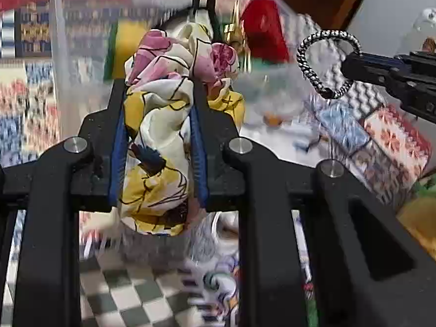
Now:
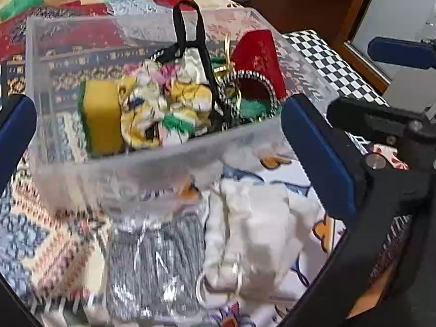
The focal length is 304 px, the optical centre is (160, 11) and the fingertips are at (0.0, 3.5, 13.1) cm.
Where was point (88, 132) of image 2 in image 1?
[111, 68]
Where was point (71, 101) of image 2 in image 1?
[85, 48]
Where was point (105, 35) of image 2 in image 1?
out of view
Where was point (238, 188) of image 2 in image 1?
[251, 132]
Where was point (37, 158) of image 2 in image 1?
[63, 81]
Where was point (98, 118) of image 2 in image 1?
[124, 54]
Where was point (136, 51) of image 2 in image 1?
[147, 10]
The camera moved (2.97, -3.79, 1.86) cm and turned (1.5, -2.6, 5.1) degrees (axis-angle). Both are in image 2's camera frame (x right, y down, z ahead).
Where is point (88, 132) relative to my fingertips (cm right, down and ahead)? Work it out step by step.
Same point in image 1: (111, 68)
Lens distortion: too large to triangulate
Depth ~ 21.1 cm
Right of the camera ~ -5.3 cm
Down from the camera ~ 9.1 cm
From the fingertips = (right, down, depth) - fingertips = (-5.3, 9.1, 21.1) - (0.0, 3.5, 13.1) = (-5.3, 5.6, 8.0) cm
Between the fingers? no
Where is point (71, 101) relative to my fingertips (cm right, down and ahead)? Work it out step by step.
Same point in image 1: (85, 48)
Lens distortion: too large to triangulate
Depth ~ 28.6 cm
Right of the camera ~ -8.9 cm
Down from the camera ~ 9.0 cm
From the fingertips = (right, down, depth) - fingertips = (-8.9, 9.0, 28.6) - (0.0, 3.5, 13.1) = (-8.9, 5.5, 15.5) cm
Between the fingers? no
